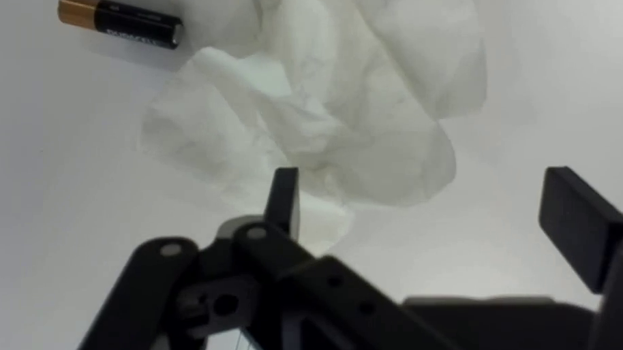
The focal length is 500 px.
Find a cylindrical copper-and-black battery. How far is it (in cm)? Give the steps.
Location: (125, 21)
Edges: (58, 4), (182, 35)
Span in pixels = sqrt((182 - 58)^2 + (35 - 4)^2) = 128 px
Real span ≈ 4.9 cm
Distance = focal length * real span / span in pixels = 500 * 4.9 / 128 = 19.1 cm
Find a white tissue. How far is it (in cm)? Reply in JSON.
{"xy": [327, 37], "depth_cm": 18.2}
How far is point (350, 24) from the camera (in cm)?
18.8
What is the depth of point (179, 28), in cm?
20.6
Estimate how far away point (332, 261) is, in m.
0.10
